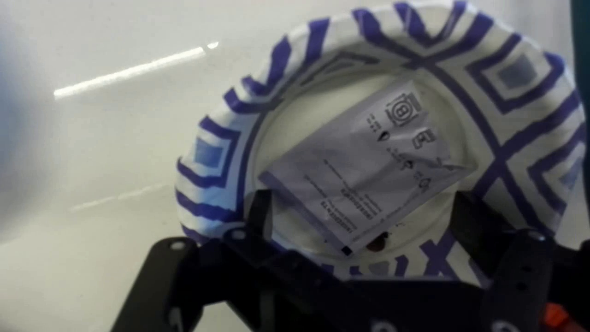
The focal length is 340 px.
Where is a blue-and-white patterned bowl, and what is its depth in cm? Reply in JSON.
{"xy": [521, 121], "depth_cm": 11.6}
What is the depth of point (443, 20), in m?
0.092
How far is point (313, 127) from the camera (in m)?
0.147
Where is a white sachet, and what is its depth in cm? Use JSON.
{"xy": [368, 162], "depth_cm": 14.9}
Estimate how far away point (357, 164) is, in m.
0.150
